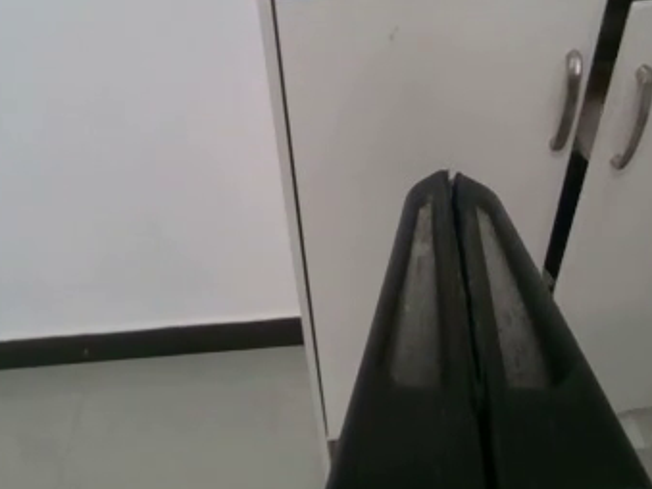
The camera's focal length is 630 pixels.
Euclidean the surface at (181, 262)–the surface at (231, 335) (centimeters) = 19.6
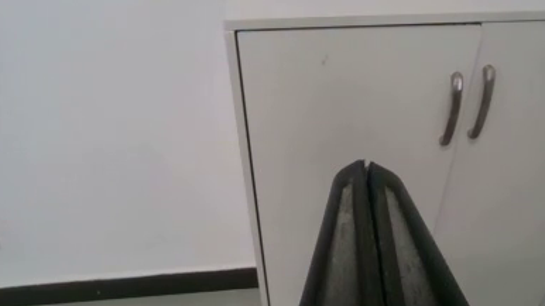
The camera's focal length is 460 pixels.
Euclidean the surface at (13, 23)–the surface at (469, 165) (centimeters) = 72.1
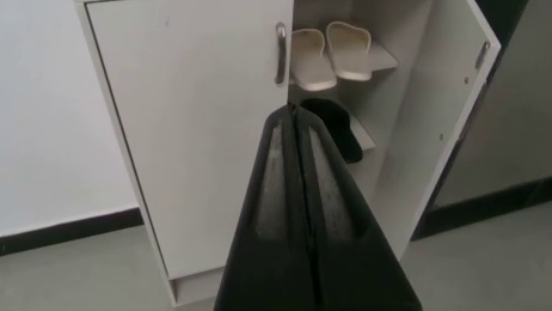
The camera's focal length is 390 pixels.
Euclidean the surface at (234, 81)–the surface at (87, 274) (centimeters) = 79.5
